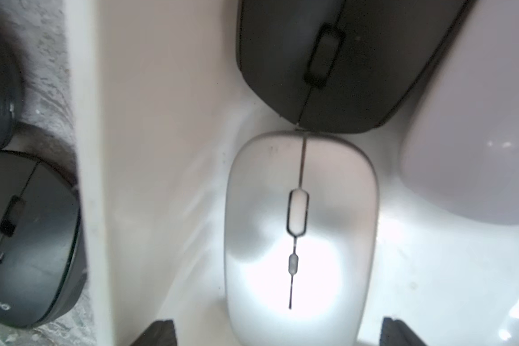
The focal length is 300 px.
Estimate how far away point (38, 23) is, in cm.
12.0
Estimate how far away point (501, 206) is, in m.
0.096
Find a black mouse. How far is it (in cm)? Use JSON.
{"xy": [18, 260], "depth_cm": 13.1}
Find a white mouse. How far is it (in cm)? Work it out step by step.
Position in the image: (301, 193)
Endpoints: (225, 240), (372, 255)
Size in pixels = √((372 - 225)² + (255 - 240)²) = 148 px
True size ≈ 5.5 cm
Depth = focal length · true size / size in pixels = 300 · 5.5 / 148 = 11.1 cm
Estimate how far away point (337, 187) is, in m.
0.099
